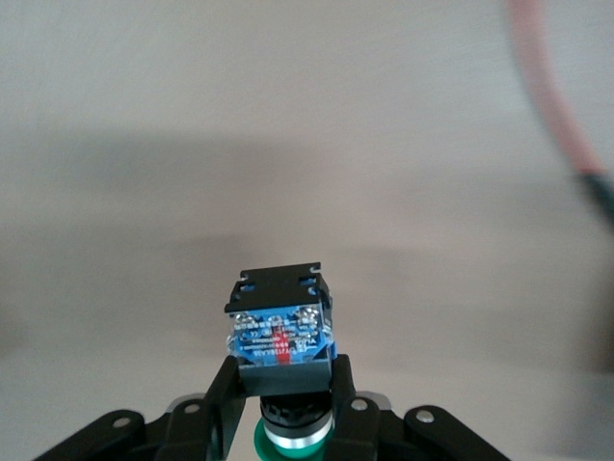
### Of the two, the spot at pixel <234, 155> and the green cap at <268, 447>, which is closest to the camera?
green cap at <268, 447>

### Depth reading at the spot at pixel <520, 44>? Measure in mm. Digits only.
182

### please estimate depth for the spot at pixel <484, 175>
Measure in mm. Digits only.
201

